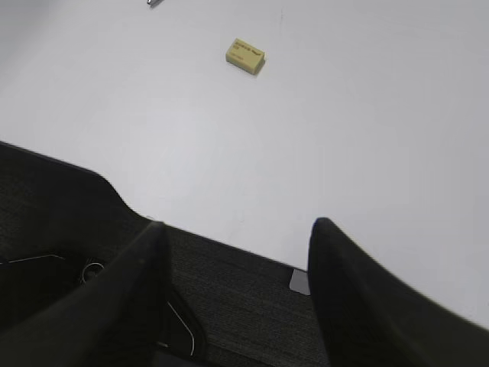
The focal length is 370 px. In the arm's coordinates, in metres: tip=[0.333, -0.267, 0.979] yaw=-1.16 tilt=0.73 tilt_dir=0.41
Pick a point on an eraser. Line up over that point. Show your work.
Eraser: pixel (241, 53)
Where the gripper would land: (237, 281)
Error right in the image ~ 0.005 m
Error up in the image ~ 0.199 m
Image right, in the arm's axes = (cos(yaw), sin(yaw)) = (cos(-1.16), sin(-1.16)) = (0.399, -0.917)
Image up, in the arm's axes = (-sin(yaw), cos(yaw)) = (0.917, 0.399)
Move = error right * image right + error up * image up = 0.005 * (0.399, -0.917) + 0.199 * (0.917, 0.399) = (0.184, 0.075) m
Target = tip + move = (0.333, -0.267) + (0.184, 0.075) = (0.517, -0.192) m
Distance to move = sqrt(0.184**2 + 0.075**2) = 0.199 m
Lined up already (within 0.02 m)? 0.199 >= 0.02, so no
